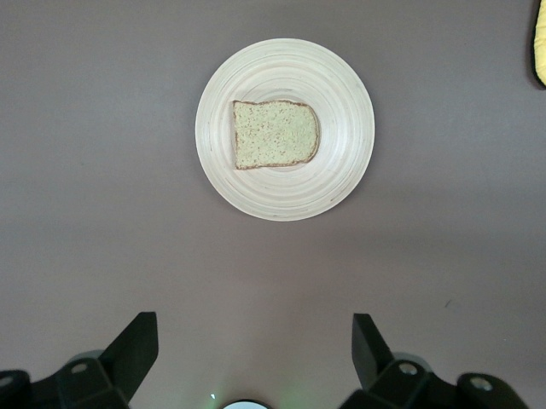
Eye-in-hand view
1. Tell me how far into the scene the plate at column 341, row 154 sits, measured from the camera.
(a) 0.189 metres
(b) 0.109 metres
(c) 0.568 metres
(d) 0.327 metres
(c)
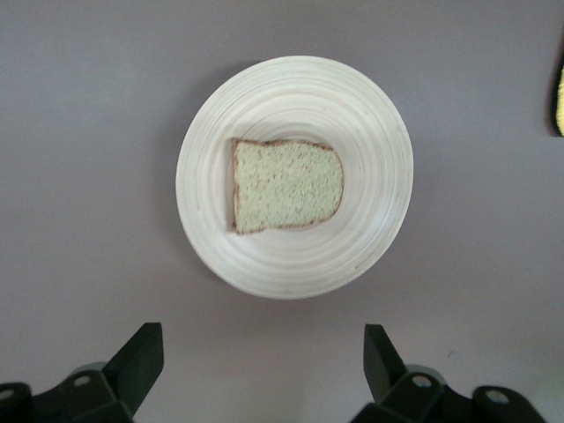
2. Tell me how far into the scene the stiff plate at column 370, row 229 sits, measured from the camera.
(a) 4.597 metres
(b) 1.010 metres
(c) 2.155 metres
(d) 0.474 metres
(d)
